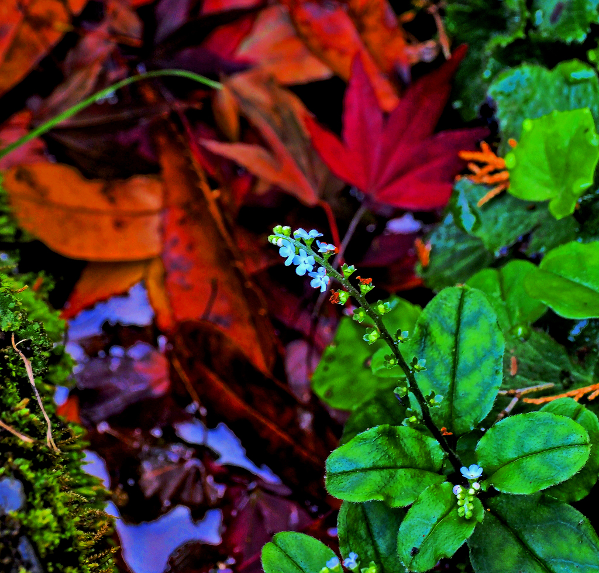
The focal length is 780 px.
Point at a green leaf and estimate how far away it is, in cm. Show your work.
Location: (460, 356)
Edge pixels: (456, 288), (464, 432)
Size in pixels = √((464 - 456)² + (432 - 288)²) = 144 px
Real size ≈ 3.9 cm
Distance = focal length · real size / size in pixels = 780 · 3.9 / 144 = 21.1 cm
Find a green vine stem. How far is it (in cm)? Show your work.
Location: (391, 345)
Edge pixels: (277, 233), (462, 466)
Size in pixels = √((462 - 277)² + (466 - 233)²) = 298 px
Real size ≈ 7.1 cm
Distance = focal length · real size / size in pixels = 780 · 7.1 / 298 = 18.6 cm
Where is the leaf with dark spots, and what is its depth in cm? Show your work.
Location: (252, 405)
Edge pixels: (175, 333), (322, 484)
Size in pixels = √((322 - 175)² + (484 - 333)²) = 211 px
Real size ≈ 7.2 cm
Distance = focal length · real size / size in pixels = 780 · 7.2 / 211 = 26.6 cm
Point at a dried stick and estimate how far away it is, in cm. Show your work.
Location: (37, 395)
Edge pixels: (13, 332), (56, 450)
Size in pixels = √((56 - 13)² + (450 - 332)²) = 126 px
Real size ≈ 3.1 cm
Distance = focal length · real size / size in pixels = 780 · 3.1 / 126 = 19.2 cm
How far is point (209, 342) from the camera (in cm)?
26.7
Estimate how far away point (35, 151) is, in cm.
30.8
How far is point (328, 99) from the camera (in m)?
0.324
